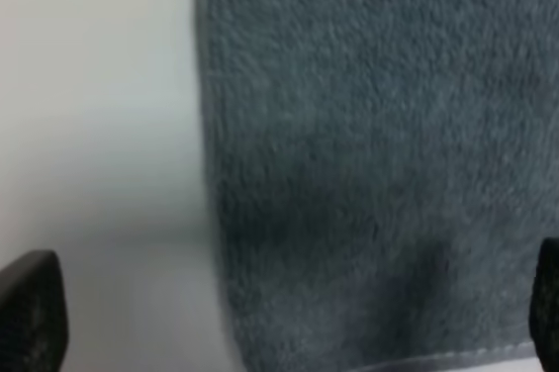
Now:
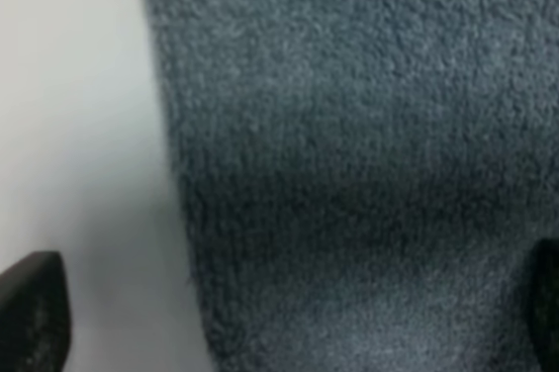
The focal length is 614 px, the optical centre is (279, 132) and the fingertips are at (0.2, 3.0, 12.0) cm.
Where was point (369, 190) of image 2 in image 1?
[352, 191]
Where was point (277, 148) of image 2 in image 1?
[289, 161]
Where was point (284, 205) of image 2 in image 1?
[292, 202]
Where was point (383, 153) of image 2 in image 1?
[363, 165]
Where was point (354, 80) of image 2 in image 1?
[345, 114]
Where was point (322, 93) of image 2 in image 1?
[322, 123]
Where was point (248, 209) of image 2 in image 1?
[267, 205]
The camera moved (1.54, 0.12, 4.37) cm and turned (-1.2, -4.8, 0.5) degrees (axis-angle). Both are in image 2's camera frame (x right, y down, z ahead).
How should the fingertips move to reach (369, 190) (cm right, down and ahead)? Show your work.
In image 1: (352, 191)
Lens distortion: small
With the camera's turn undone = (352, 191) rotated by (1.2, 4.8, -0.5) degrees = (405, 178)
Parallax in x = 405 − 369 = 36 px
Pixels from centre = 405 − 279 = 126 px
Depth = (focal length × move right − pixels from centre × move ahead) / parallax = (614 × 1.54 − 126 × 4.37) / 36 = (945.56 − 550.62) / 36 = 394.94 / 36 = 11.0 cm
Right of the camera = (x − centre x) × depth / focal length = (369 − 279) × 11.0 / 614 = 1.6 cm
Down from the camera = (y − centre y) × depth / focal length = (190 − 132) × 11.0 / 614 = 1.0 cm
Offset = (right, down, depth) − fingertips = (1.6, 1.0, 11.0) − (0.2, 3.0, 12.0) = (1.4, -2.0, -1.0) cm
Would closing now pinch that exact spot? no
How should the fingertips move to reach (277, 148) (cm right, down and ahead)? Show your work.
In image 1: (289, 161)
Lens distortion: small
With the camera's turn undone = (289, 161) rotated by (1.2, 4.8, -0.5) degrees = (341, 148)
Parallax in x = 341 − 277 = 64 px
Pixels from centre = 341 − 279 = 62 px
Depth = (focal length × move right − pixels from centre × move ahead) / parallax = (614 × 1.54 − 62 × 4.37) / 64 = (945.56 − 270.94) / 64 = 674.62 / 64 = 10.5 cm
Right of the camera = (x − centre x) × depth / focal length = (277 − 279) × 10.5 / 614 = 0.0 cm
Down from the camera = (y − centre y) × depth / focal length = (148 − 132) × 10.5 / 614 = 0.3 cm
Offset = (right, down, depth) − fingertips = (0.0, 0.3, 10.5) − (0.2, 3.0, 12.0) = (-0.2, -2.7, -1.5) cm
Would closing now pinch that exact spot? no
